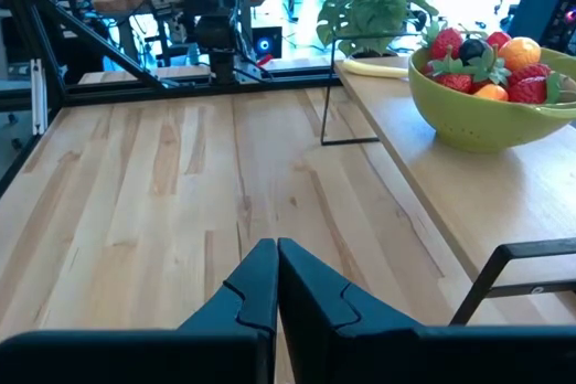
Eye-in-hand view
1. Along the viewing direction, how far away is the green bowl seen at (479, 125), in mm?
290 mm
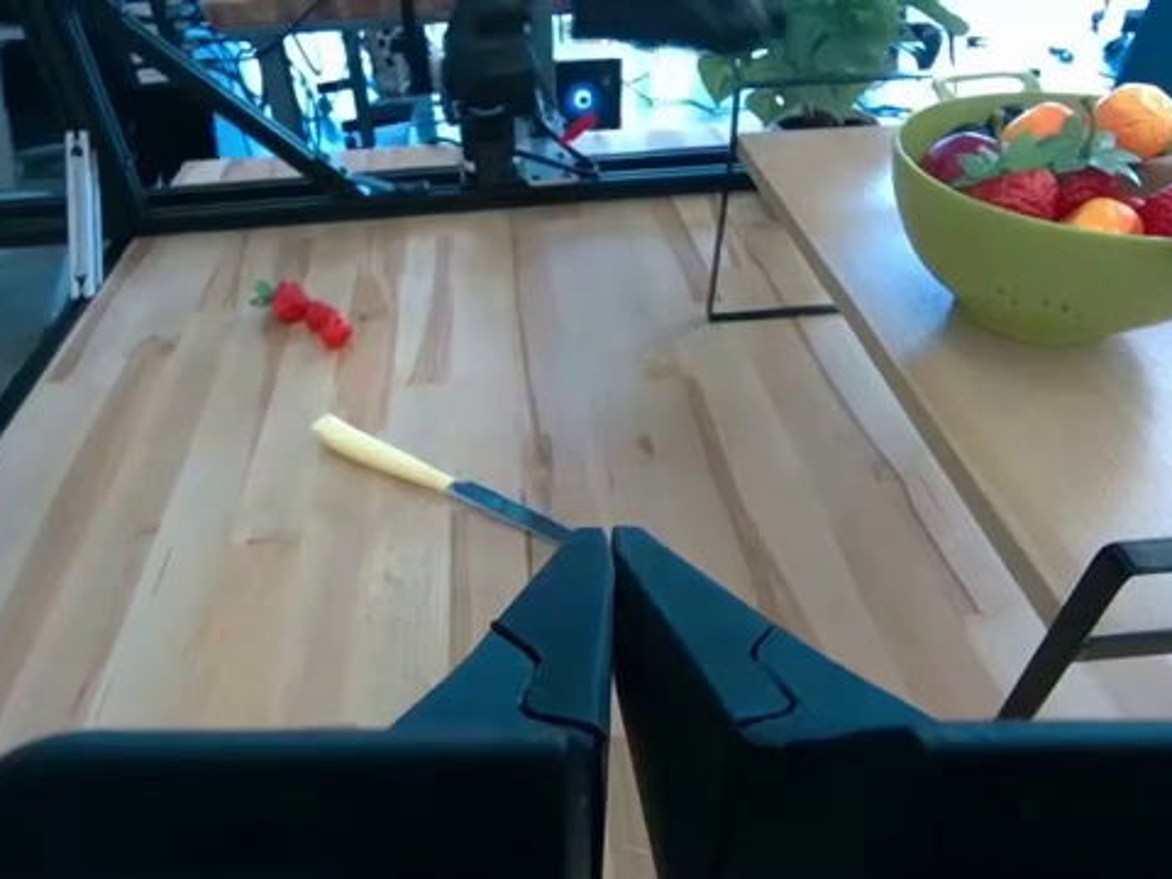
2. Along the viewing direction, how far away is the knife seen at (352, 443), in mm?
513 mm
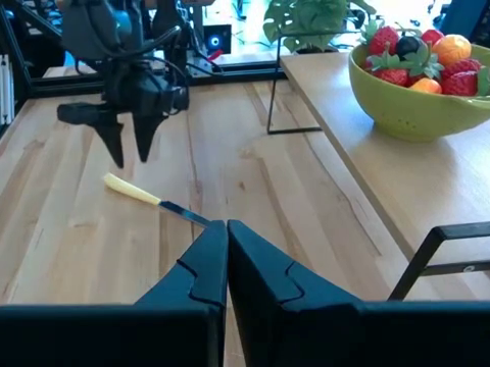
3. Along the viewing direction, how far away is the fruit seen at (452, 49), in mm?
289 mm
